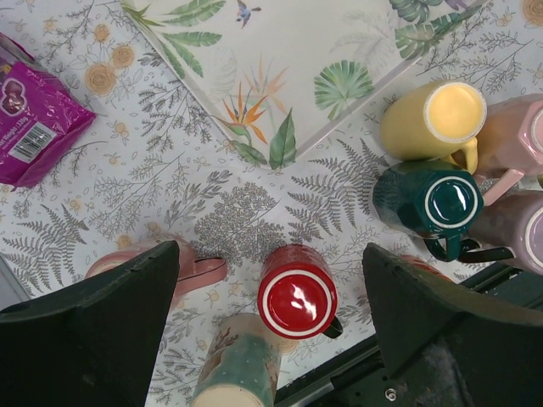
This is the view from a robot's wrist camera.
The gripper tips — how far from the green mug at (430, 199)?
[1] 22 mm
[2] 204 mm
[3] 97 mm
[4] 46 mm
[2]
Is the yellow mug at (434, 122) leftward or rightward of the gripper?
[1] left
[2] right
[2]
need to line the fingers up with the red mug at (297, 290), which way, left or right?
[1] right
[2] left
[1]
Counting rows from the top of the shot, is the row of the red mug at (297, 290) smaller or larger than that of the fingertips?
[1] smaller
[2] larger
[2]
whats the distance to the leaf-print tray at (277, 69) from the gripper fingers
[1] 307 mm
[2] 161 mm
[1]
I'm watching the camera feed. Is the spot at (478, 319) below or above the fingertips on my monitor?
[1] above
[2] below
[2]
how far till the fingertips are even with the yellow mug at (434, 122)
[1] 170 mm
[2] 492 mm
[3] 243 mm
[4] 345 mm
[1]
